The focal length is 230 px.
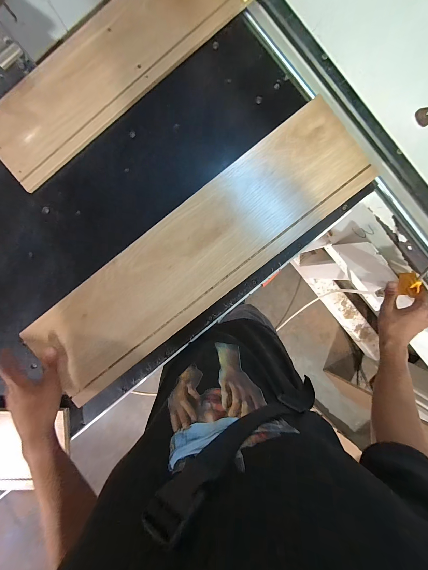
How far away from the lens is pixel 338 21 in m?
0.32

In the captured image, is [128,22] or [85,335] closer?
[85,335]

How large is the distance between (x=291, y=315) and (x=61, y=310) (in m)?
1.22

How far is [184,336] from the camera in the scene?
505 millimetres

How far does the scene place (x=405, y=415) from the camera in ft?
1.27

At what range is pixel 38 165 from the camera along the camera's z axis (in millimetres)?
485

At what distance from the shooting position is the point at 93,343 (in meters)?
0.42

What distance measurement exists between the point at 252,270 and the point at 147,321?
21.3cm

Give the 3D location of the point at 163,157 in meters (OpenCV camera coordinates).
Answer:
(-0.110, -0.278, 0.500)

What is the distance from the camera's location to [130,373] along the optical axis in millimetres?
504

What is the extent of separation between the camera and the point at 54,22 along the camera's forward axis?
61.8cm

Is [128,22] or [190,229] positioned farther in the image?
[128,22]

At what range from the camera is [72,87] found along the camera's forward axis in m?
0.47

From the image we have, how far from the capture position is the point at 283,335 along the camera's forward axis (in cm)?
142.3

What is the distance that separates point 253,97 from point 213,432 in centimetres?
60.4

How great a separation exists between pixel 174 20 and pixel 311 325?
4.499 ft

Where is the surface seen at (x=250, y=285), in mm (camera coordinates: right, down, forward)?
(80, 0, 502)

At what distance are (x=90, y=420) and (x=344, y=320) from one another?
1202mm

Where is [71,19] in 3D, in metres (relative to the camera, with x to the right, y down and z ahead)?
(-0.393, -0.736, 0.635)

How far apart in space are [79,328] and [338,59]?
0.61m

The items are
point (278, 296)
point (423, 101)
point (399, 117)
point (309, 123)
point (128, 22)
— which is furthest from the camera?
point (278, 296)

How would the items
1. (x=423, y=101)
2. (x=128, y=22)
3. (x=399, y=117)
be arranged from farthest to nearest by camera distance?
1. (x=128, y=22)
2. (x=399, y=117)
3. (x=423, y=101)
